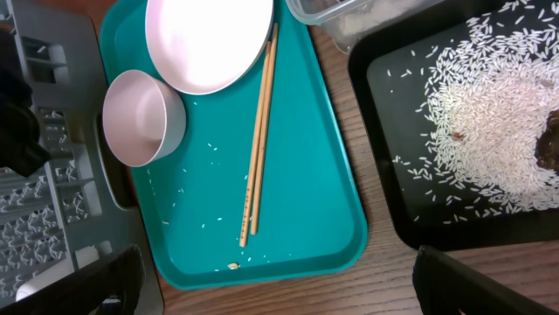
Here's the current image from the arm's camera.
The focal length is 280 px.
if the hand moves 180 mm straight ahead, does it still fall short of the white bowl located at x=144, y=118

Yes

Sideways move to line up with the white bowl, please. I need it in mm. Digits only. Use signs: + is left.

188

